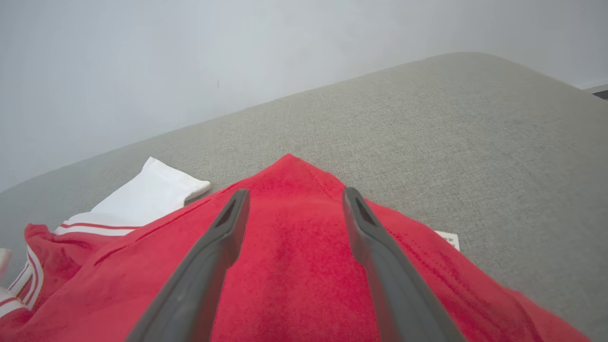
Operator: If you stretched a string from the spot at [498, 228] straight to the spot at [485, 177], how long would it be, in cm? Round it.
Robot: 5 cm.
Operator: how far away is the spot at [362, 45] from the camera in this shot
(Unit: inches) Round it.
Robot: 21 in.
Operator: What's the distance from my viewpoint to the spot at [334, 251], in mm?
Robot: 144 mm.
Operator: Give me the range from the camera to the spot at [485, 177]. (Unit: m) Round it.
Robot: 0.18 m.
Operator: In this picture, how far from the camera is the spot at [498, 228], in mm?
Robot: 149 mm.
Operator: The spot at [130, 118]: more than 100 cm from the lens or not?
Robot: No.
